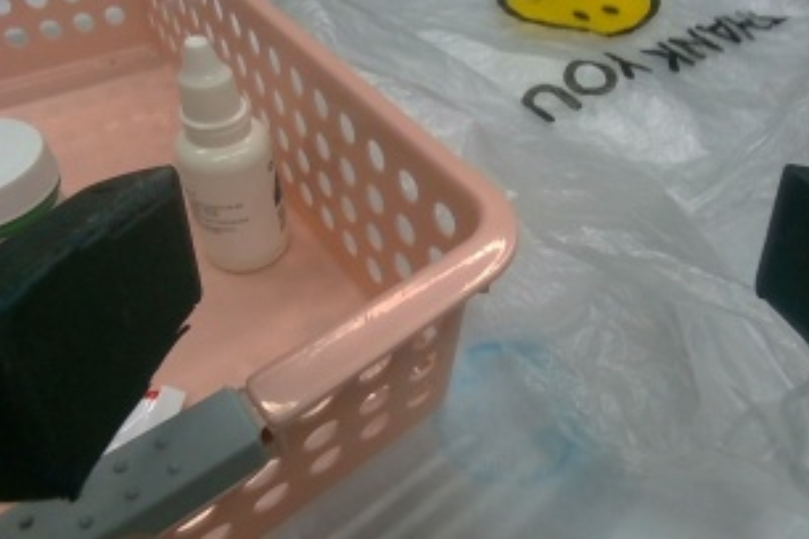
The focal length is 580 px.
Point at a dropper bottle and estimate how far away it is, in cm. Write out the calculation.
Pixel: (226, 175)
Edge pixels: (175, 165), (270, 140)
Size in pixels = sqrt((270 - 175)^2 + (165 - 140)^2) = 98 px
Physical size: about 3.0 cm
Distance from the camera = focal length * physical size / size in pixels = 580 * 3.0 / 98 = 17.8 cm
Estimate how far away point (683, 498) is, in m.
0.167
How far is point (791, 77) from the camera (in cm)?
33.2
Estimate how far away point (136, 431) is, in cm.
16.6
